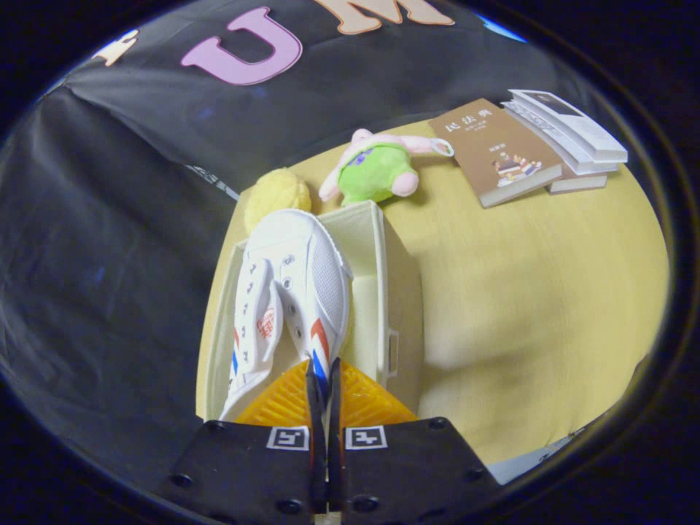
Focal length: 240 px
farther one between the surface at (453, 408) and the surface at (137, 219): The surface at (137, 219).
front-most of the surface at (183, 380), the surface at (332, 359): The surface at (332, 359).
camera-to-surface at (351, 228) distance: 24.8 cm.
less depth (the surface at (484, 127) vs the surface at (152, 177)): The surface at (484, 127).
